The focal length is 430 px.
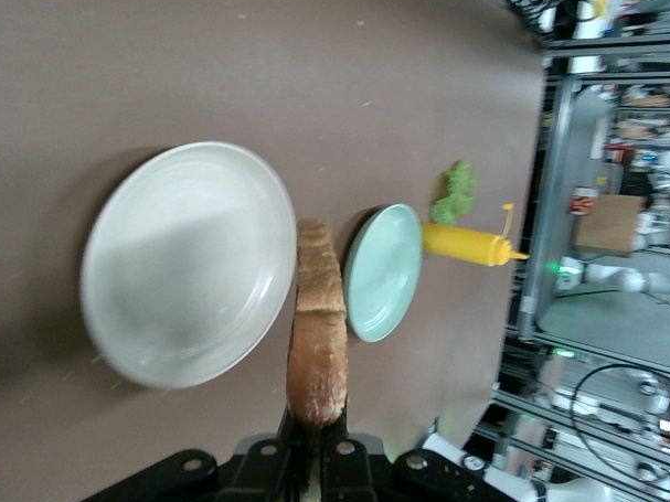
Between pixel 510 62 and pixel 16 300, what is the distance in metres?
1.097

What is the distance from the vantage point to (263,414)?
490mm

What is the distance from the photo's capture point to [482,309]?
1259 mm

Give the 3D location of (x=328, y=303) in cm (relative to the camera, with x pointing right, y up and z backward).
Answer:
(-0.2, -1.9, -15.3)

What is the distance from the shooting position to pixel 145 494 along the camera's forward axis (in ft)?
0.319

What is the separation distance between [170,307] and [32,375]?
10.1 centimetres

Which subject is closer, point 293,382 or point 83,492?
point 293,382

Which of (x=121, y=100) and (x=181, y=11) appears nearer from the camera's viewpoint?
(x=121, y=100)

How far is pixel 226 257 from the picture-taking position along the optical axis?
0.393m

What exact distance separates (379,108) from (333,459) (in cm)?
52.6

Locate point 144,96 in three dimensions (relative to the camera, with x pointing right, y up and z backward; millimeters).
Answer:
(-138, 112, -312)

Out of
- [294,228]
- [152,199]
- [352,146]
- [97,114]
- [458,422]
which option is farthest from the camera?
[458,422]

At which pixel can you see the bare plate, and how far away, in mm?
(185,262), 358 mm

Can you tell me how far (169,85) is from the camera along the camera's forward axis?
326 millimetres

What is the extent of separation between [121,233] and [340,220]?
0.954 ft

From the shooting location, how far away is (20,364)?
10.92 inches

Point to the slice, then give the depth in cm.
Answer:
(317, 326), 14.3 cm

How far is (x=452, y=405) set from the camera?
3.854 feet

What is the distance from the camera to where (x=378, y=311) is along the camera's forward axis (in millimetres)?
663
